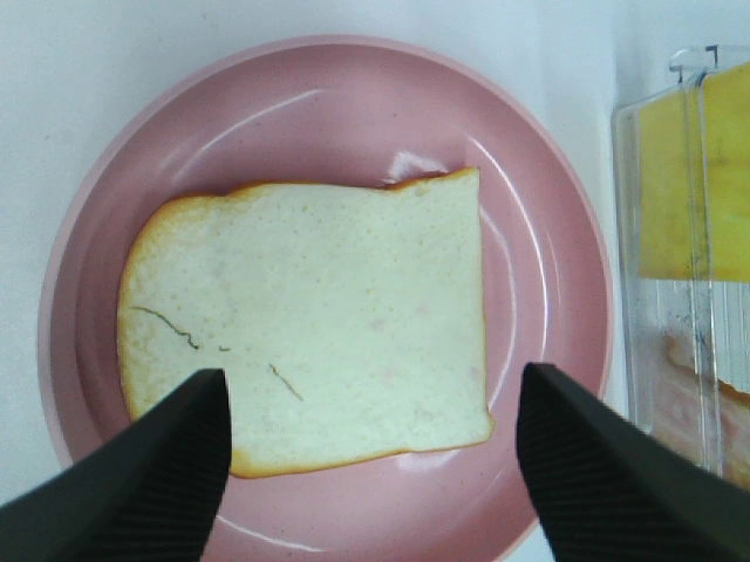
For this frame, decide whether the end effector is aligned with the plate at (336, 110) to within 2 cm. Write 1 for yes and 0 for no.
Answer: 0
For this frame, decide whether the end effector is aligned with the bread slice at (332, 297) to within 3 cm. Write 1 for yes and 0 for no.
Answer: 1
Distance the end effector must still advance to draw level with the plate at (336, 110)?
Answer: Projected onto the approach axis, the distance from the fingertips to the plate at (336, 110) comes to 12.3 cm.
